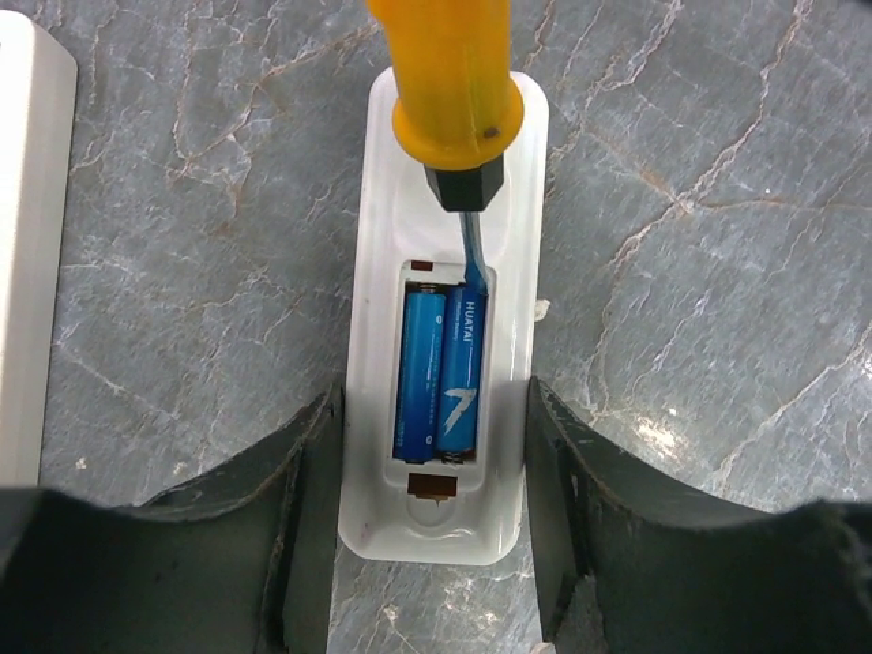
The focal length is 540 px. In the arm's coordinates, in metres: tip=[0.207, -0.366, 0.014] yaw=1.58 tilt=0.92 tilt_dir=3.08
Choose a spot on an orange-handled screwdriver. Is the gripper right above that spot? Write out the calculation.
Orange-handled screwdriver: pixel (450, 82)
Spot straight below the gripper: (435, 398)
Gap right in the picture ≈ -0.004 m
Gap up in the picture ≈ 0.044 m
Picture right, in the arm's axes = (cos(yaw), sin(yaw)) = (cos(1.58), sin(1.58)) = (-0.009, 1.000)
Picture up, in the arm's axes = (-sin(yaw), cos(yaw)) = (-1.000, -0.009)
Move = gap right * picture right + gap up * picture up = -0.004 * (-0.009, 1.000) + 0.044 * (-1.000, -0.009) = (-0.044, -0.004) m
New position = tip + move = (0.207, -0.366) + (-0.044, -0.004) = (0.163, -0.370) m
Length of the move = sqrt((-0.044)^2 + (-0.004)^2) = 0.044 m
Lined up (within 0.02 m)? 0.044 >= 0.02, so no
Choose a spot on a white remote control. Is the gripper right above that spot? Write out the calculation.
White remote control: pixel (443, 511)
Spot straight below the gripper: (435, 398)
Gap right in the picture ≈ 0.002 m
Gap up in the picture ≈ -0.028 m
Picture right, in the arm's axes = (cos(yaw), sin(yaw)) = (cos(1.58), sin(1.58)) = (-0.009, 1.000)
Picture up, in the arm's axes = (-sin(yaw), cos(yaw)) = (-1.000, -0.009)
Move = gap right * picture right + gap up * picture up = 0.002 * (-0.009, 1.000) + (-0.028) * (-1.000, -0.009) = (0.028, 0.002) m
New position = tip + move = (0.207, -0.366) + (0.028, 0.002) = (0.235, -0.364) m
Length of the move = sqrt(0.028^2 + 0.002^2) = 0.028 m
Lined up (within 0.02 m)? 0.028 >= 0.02, so no
